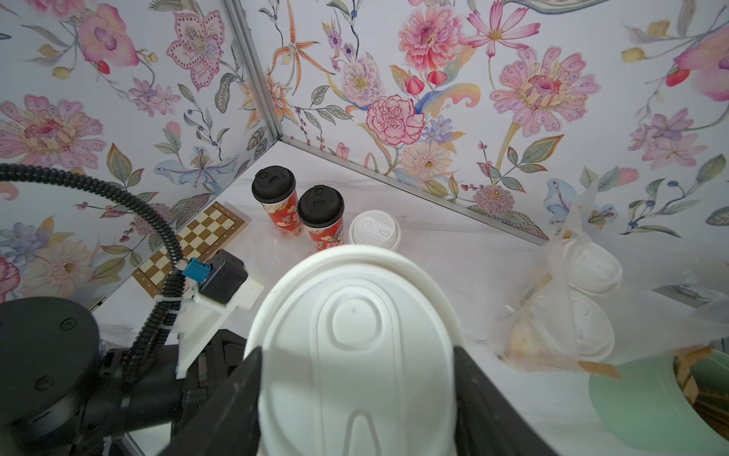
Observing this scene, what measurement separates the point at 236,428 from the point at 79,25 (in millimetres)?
705

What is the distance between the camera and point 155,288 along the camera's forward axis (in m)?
0.56

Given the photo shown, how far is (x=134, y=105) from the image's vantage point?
0.56m

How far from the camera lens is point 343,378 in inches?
3.13

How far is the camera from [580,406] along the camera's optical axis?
42.3 cm

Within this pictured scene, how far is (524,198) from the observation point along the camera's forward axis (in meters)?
0.59

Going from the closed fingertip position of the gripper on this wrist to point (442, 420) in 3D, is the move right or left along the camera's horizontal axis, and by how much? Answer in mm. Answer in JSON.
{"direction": "right", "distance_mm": 25}

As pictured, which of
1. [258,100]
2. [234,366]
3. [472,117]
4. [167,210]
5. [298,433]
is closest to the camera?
[298,433]

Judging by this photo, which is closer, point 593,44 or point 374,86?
point 593,44

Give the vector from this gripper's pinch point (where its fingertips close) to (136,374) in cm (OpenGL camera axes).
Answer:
(-15.9, -5.4, -8.8)

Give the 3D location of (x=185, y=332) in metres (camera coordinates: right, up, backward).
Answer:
(-0.140, -0.087, -0.210)

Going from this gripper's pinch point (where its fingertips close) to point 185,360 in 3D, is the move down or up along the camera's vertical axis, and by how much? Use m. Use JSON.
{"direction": "down", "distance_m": 0.053}

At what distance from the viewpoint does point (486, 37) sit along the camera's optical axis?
1.440 ft

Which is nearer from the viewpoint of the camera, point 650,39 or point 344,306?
point 344,306

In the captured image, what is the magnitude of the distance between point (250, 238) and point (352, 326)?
62.5 cm

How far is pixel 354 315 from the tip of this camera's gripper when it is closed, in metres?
0.02

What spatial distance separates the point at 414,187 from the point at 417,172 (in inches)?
1.90

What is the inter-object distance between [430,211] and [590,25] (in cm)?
41.1

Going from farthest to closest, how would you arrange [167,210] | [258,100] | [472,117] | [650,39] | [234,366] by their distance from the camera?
[258,100] > [167,210] > [472,117] > [650,39] > [234,366]

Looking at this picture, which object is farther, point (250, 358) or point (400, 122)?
point (400, 122)

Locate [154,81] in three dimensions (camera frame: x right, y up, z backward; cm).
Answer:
(-45.7, 28.9, -57.6)

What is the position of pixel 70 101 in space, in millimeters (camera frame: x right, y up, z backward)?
(-537, 205, -478)

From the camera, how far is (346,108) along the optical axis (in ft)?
2.30

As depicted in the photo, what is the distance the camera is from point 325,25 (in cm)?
57.6

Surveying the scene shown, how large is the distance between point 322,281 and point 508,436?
6.4cm

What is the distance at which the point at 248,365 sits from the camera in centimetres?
8.4

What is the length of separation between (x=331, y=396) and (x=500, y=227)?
67.3 cm
